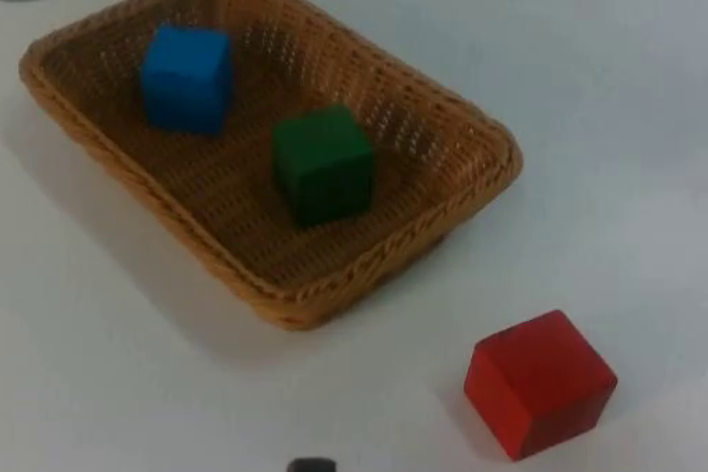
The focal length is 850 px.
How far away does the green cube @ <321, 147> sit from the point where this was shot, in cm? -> Around 50.5 cm.
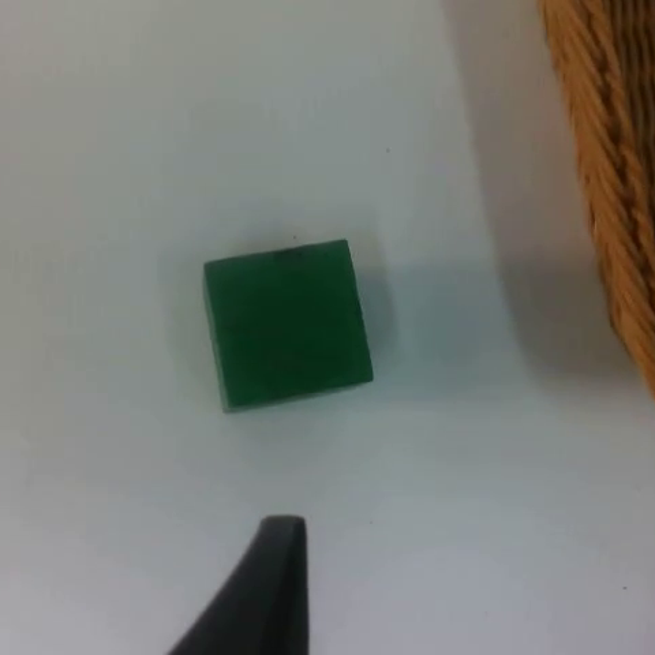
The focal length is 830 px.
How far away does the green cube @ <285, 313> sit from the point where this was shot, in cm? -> Around 27.0 cm.
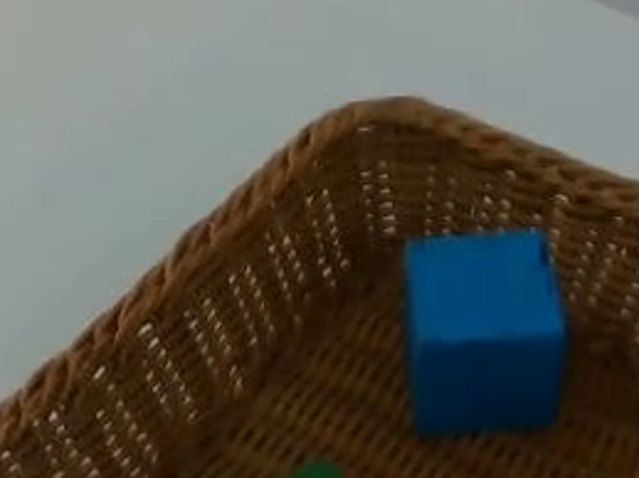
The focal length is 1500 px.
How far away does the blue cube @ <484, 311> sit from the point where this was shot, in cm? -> Around 50.5 cm.
